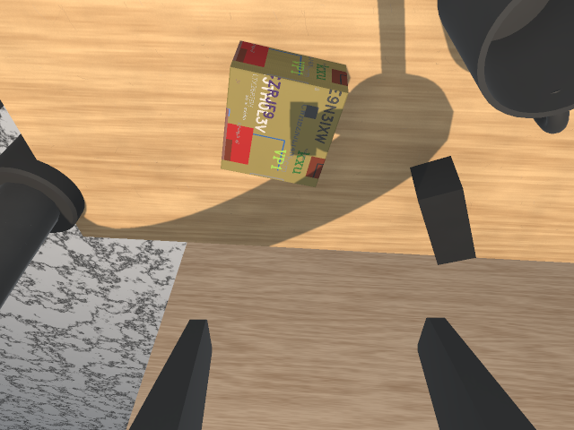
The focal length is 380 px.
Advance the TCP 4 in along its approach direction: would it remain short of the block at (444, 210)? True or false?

true

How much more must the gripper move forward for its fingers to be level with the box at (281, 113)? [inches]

7.0 in

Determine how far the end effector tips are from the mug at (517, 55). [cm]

21.8 cm

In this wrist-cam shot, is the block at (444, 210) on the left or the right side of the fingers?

right

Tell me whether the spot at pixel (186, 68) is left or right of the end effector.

left

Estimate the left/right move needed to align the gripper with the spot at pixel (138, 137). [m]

left by 0.133 m

